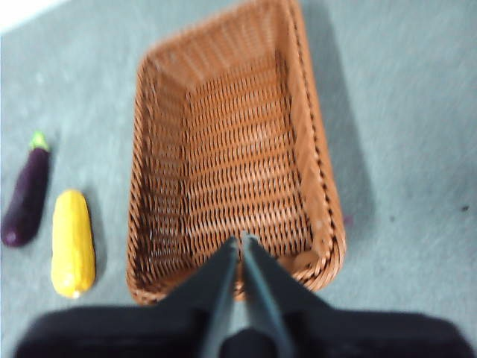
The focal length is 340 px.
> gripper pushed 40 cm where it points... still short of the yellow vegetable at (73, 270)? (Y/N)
N
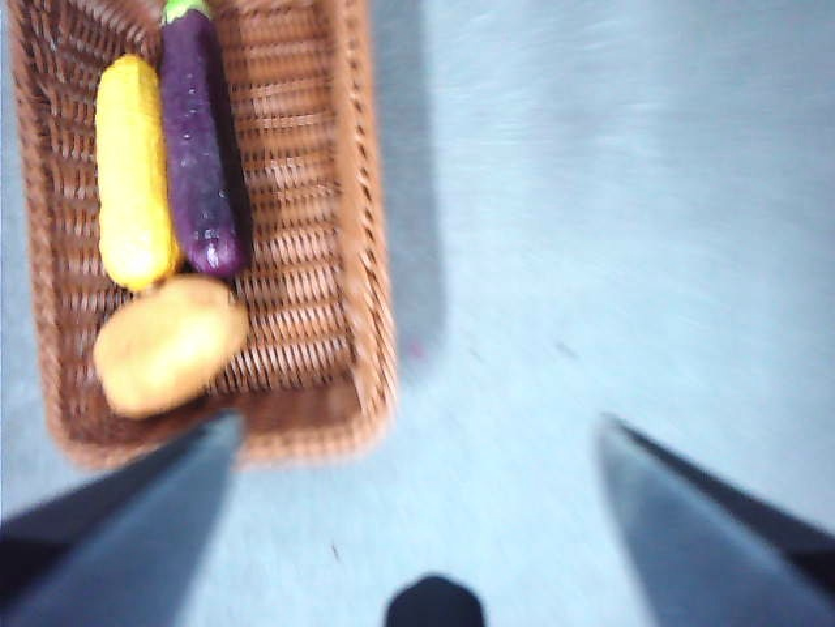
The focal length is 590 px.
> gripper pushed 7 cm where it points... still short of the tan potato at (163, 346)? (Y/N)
Y
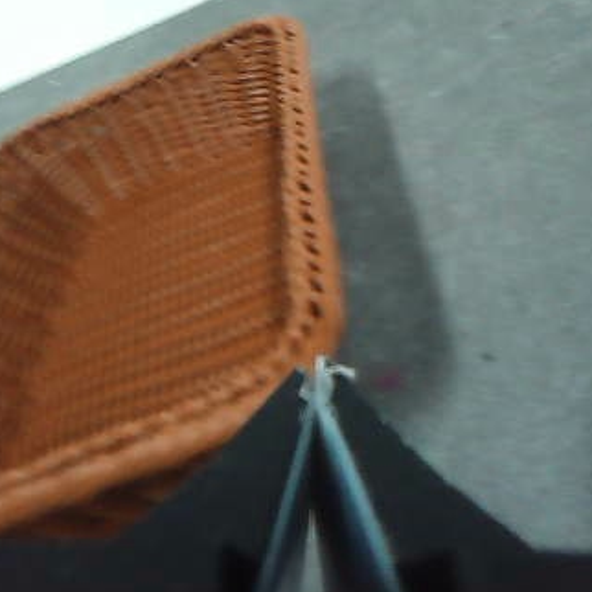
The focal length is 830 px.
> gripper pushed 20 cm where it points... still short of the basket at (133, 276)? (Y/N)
Y
